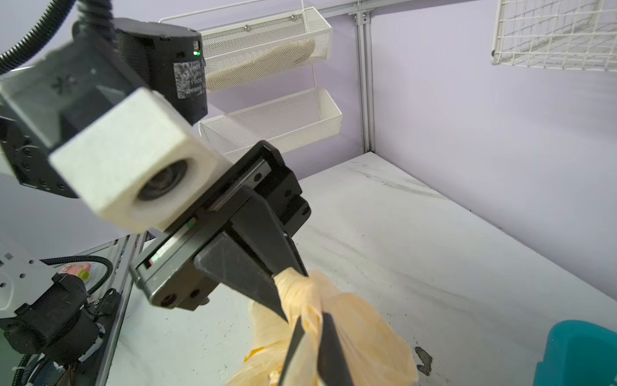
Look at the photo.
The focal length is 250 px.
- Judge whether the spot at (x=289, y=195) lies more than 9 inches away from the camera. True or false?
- False.
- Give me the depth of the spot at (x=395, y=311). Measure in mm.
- It's roughly 386 millimeters from the lens.
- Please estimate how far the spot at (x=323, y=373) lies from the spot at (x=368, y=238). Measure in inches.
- 18.4 inches or so.
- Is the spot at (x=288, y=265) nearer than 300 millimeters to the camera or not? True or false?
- True.
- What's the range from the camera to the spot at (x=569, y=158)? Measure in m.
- Close to 0.347 meters.
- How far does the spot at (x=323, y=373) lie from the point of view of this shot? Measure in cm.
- 6.6 centimeters, roughly.
